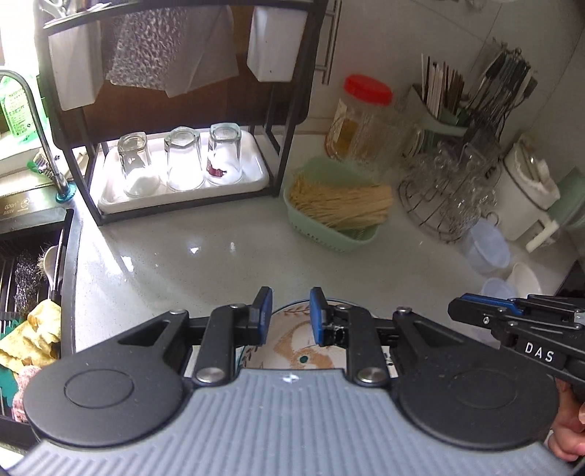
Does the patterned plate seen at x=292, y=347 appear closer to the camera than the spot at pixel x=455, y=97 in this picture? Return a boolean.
true
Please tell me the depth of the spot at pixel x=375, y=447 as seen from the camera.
1.5 in
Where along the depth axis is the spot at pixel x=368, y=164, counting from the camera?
17.8 in
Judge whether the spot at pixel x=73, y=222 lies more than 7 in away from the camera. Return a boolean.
true
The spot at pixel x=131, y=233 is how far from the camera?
13.7 in
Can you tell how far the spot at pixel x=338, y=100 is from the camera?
20.3 in
